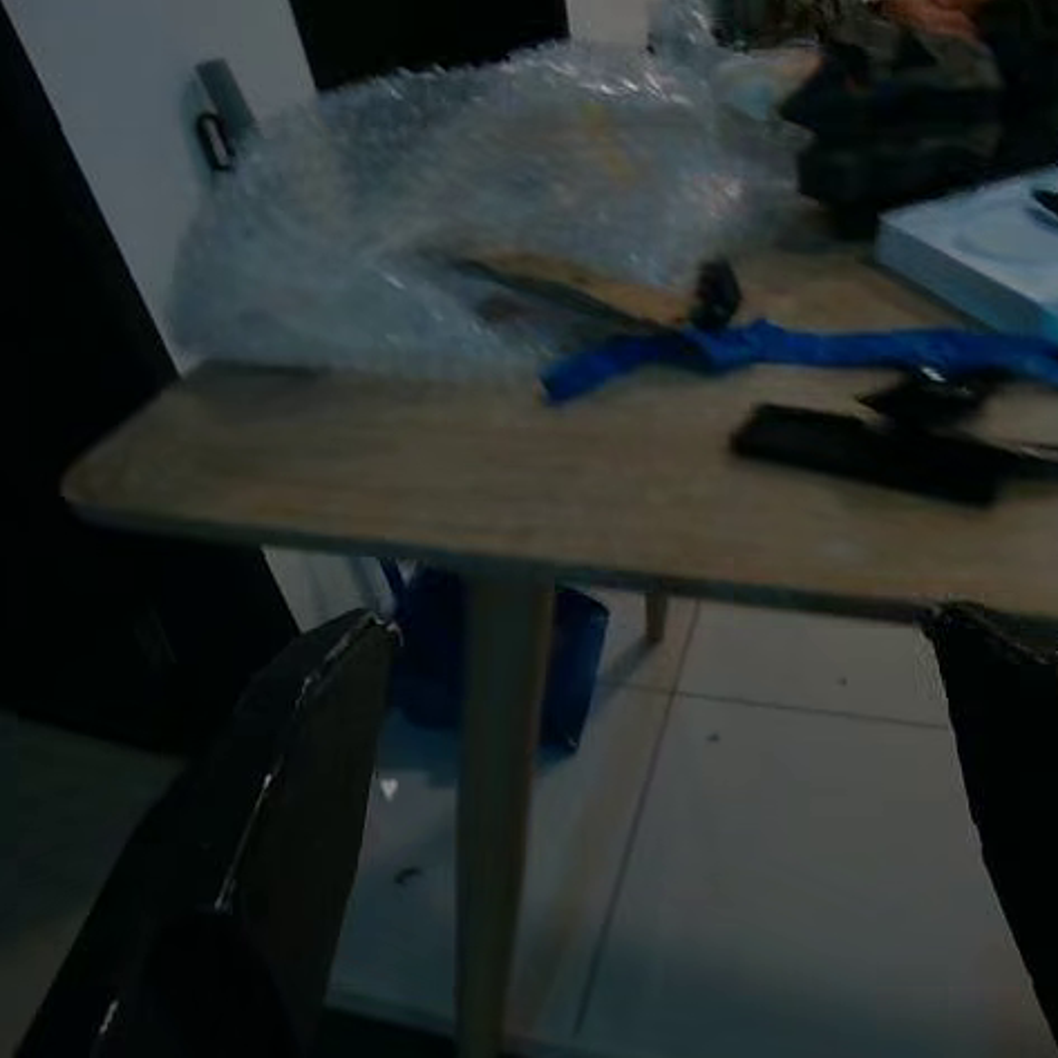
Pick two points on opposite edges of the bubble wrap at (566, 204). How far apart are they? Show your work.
True size ≈ 28.7 cm
Edges: (174, 278), (790, 162)
Apparent size = √((790 - 174)² + (278 - 162)²) = 627 px
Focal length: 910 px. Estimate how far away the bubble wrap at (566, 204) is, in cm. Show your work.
Distance from the camera = focal length · true size / apparent size = 910 · 28.7 / 627 = 41.7 cm
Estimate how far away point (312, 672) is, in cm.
8.7
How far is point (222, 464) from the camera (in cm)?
39.5
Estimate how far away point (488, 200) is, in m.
0.40
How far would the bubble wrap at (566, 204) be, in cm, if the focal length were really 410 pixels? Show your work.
Distance from the camera = focal length · true size / apparent size = 410 · 28.7 / 627 = 18.8 cm
